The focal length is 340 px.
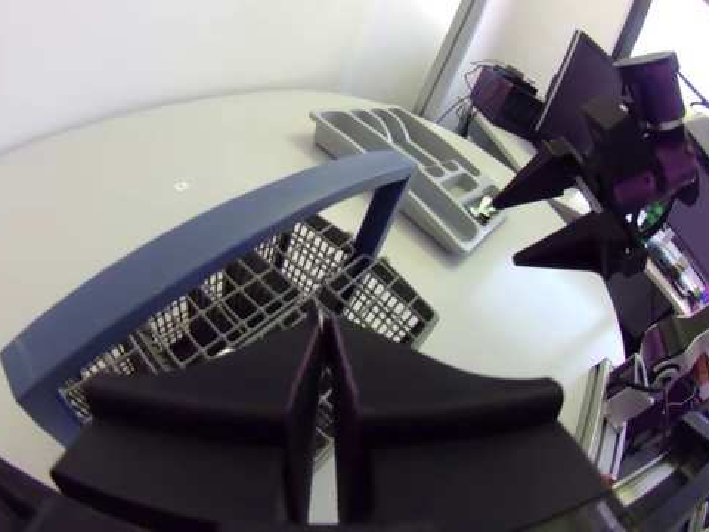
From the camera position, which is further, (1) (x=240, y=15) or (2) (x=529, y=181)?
(1) (x=240, y=15)

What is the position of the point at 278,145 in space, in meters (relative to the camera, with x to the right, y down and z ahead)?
(-0.129, -0.207, 0.540)

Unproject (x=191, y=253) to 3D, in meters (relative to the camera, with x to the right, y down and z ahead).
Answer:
(-0.041, -0.003, 0.078)

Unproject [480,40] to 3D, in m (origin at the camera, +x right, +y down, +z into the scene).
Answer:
(0.681, -1.131, 1.348)

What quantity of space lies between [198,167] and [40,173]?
0.26 meters

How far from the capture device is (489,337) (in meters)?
0.41

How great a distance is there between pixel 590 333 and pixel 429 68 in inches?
46.01

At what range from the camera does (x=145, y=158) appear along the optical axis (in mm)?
406

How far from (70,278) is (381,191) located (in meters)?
0.32

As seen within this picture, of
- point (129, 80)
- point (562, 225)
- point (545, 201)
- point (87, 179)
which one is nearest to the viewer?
point (87, 179)

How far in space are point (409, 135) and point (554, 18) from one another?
1.73m

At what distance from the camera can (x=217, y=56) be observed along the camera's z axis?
55.1cm

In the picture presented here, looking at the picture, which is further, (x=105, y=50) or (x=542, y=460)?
(x=105, y=50)

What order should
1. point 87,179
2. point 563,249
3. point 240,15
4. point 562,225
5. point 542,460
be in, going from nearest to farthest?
point 542,460 < point 563,249 < point 87,179 < point 240,15 < point 562,225

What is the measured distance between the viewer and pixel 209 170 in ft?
1.43

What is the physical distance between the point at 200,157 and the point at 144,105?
229mm

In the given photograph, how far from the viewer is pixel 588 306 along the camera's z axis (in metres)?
0.55

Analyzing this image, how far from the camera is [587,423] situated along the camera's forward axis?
33.3 cm

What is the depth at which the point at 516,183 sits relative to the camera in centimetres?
27.4

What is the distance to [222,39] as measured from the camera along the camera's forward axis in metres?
0.53

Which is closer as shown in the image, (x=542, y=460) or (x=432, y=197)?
(x=542, y=460)

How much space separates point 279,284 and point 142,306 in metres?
0.13

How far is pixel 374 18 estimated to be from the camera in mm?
780
